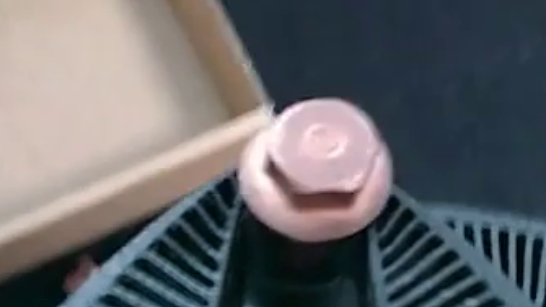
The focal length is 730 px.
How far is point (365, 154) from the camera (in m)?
0.108
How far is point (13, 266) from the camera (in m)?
0.222
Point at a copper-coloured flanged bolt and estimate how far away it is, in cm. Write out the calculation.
Pixel: (317, 172)
Edge pixels: (273, 125), (366, 225)
Size in the image = sqrt((366 - 273)^2 + (225 - 125)^2) = 137 px
Actual size: about 2.0 cm
Depth = focal length * actual size / size in the image = 730 * 2.0 / 137 = 10.7 cm
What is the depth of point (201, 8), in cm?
25.6
